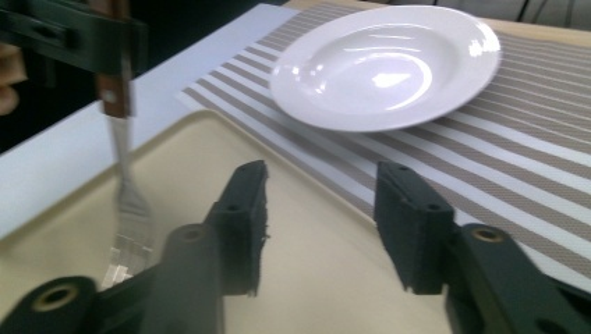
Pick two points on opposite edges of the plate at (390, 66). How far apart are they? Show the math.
Physical size ≈ 20.1 cm
Edges: (272, 91), (499, 46)
Apparent size = √((499 - 272)² + (91 - 46)²) = 231 px
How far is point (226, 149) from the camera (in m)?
0.308
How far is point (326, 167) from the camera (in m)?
0.262
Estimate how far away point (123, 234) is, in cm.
26.8
